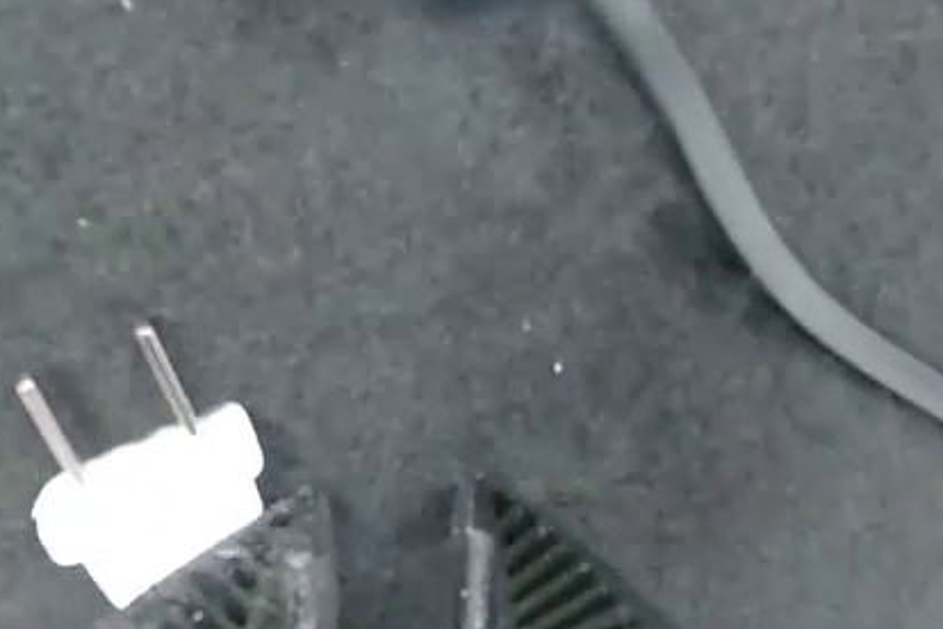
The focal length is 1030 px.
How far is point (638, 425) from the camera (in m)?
0.125
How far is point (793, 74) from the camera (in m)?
0.111
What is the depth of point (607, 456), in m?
0.126
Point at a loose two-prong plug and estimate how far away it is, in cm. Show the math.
Pixel: (142, 497)
Edge pixels: (31, 511), (247, 414)
Size in pixels = √((247 - 31)² + (511 - 414)²) = 237 px
Physical size ≈ 2.6 cm
Distance from the camera = focal length × physical size / size in pixels = 1030 × 2.6 / 237 = 11.3 cm
